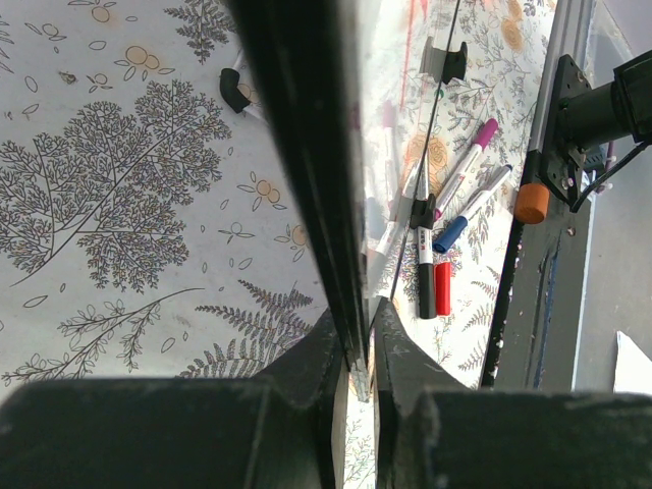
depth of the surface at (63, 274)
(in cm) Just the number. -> 20.8
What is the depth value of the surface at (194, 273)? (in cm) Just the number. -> 24.0
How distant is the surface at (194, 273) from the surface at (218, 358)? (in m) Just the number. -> 0.047
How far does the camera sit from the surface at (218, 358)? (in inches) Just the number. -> 9.4
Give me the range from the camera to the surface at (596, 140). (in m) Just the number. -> 0.463
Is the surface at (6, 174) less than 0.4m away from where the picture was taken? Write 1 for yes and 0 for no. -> 1
